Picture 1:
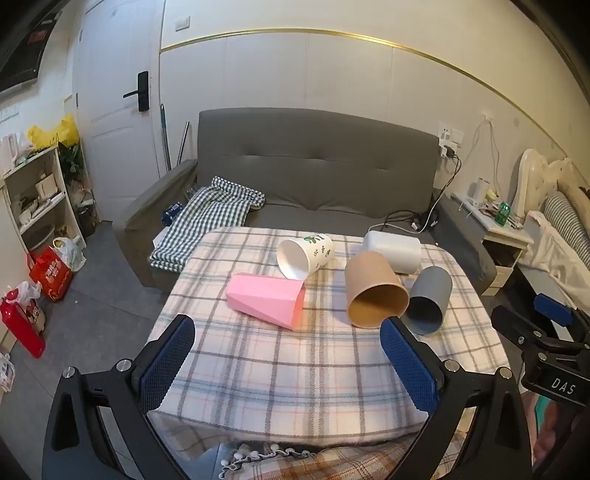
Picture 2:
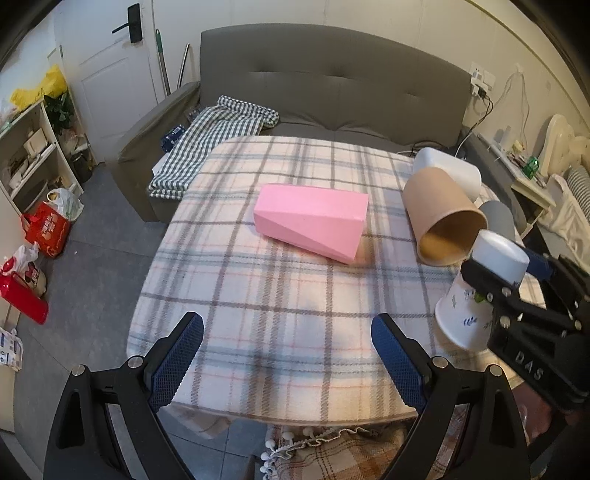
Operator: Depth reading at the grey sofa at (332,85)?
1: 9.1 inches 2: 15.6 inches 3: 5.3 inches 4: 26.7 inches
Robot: 4
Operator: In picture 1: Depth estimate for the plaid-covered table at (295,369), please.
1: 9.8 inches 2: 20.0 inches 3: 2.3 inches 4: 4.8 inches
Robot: 1
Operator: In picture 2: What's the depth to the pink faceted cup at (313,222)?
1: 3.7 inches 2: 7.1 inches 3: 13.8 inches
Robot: 2
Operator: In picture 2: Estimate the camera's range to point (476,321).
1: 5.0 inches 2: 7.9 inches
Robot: 1
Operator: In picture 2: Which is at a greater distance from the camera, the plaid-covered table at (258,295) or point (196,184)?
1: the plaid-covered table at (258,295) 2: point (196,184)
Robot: 2
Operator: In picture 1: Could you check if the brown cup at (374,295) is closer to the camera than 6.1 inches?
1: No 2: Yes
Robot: 1
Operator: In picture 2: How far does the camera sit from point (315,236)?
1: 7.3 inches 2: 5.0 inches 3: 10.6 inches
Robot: 1
